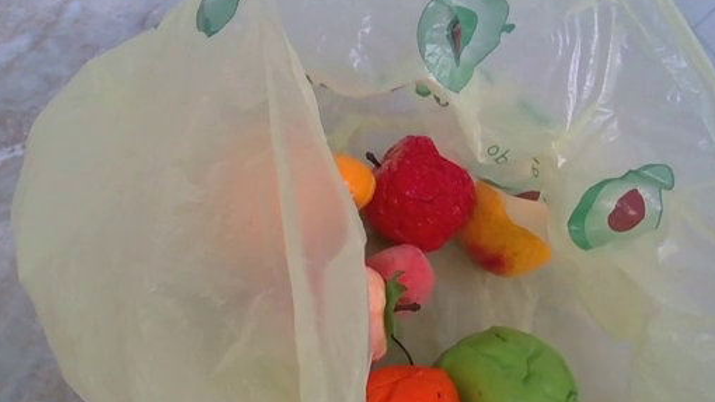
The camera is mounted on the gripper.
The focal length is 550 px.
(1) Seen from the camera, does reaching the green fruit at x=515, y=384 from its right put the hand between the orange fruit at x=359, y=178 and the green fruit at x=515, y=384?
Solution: No.
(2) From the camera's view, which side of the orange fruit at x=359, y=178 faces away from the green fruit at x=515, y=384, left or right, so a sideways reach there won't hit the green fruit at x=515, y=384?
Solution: Left.
